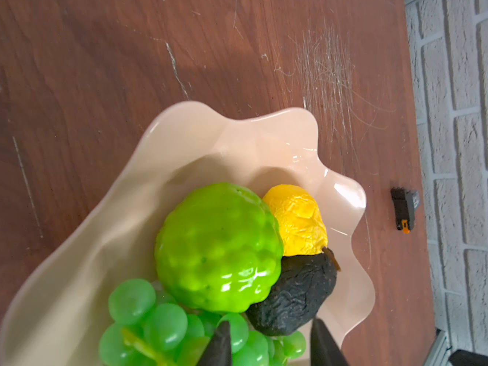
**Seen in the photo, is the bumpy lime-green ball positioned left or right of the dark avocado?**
Left

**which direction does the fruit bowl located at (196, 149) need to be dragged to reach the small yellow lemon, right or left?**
Right

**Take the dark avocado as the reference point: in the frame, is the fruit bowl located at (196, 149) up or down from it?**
Up

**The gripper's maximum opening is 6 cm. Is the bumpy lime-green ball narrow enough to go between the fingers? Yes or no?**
No

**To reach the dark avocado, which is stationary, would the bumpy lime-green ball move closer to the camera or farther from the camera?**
Farther

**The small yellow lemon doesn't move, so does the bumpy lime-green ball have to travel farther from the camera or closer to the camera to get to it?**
Farther

